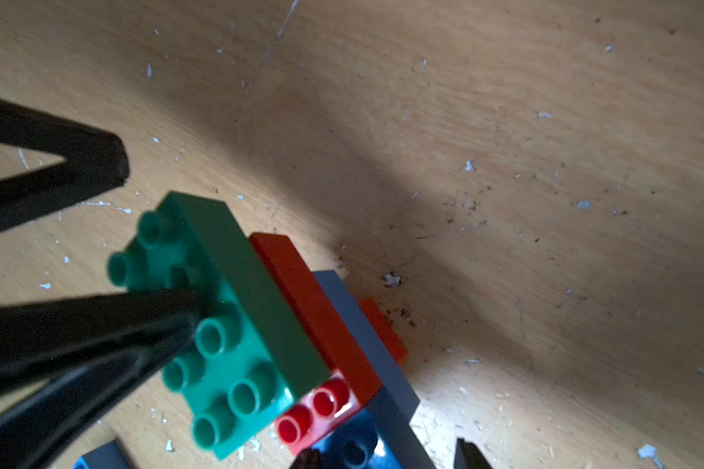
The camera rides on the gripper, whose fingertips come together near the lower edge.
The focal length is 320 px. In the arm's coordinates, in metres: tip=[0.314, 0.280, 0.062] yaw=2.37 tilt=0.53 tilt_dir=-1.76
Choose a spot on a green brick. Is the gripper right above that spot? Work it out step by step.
Green brick: pixel (252, 364)
Spot straight below the gripper: (381, 462)
Gap right in the picture ≈ -0.029 m
Gap up in the picture ≈ 0.030 m
Picture right, in the arm's axes = (cos(yaw), sin(yaw)) = (cos(2.37), sin(2.37)) = (-0.717, 0.697)
Picture up, in the arm's axes = (-sin(yaw), cos(yaw)) = (-0.697, -0.717)
Move = gap right × picture right + gap up × picture up = -0.029 × (-0.717, 0.697) + 0.030 × (-0.697, -0.717) = (0.000, -0.042) m
Target = tip + move = (0.314, 0.280) + (0.000, -0.042) = (0.314, 0.238) m
Length of the move = √(0.000² + (-0.042)²) = 0.042 m
Lined up (within 0.02 m)? 0.042 ≥ 0.02, so no
